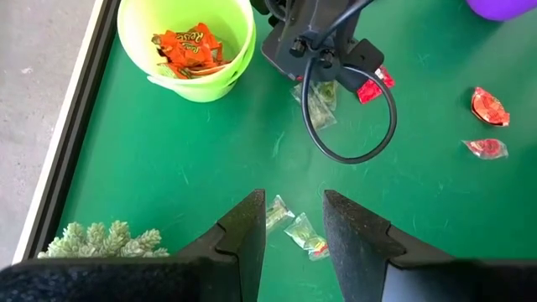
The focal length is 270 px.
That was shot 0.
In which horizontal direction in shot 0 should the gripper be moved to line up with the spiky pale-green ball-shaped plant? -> left
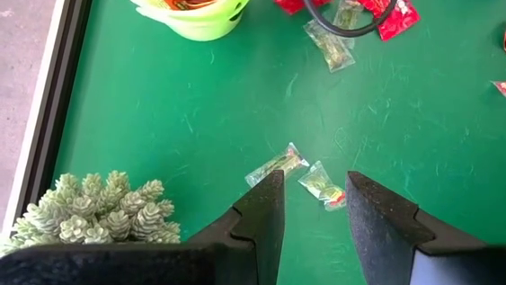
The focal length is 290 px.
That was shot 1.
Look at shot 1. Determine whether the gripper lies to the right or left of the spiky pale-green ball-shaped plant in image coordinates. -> right
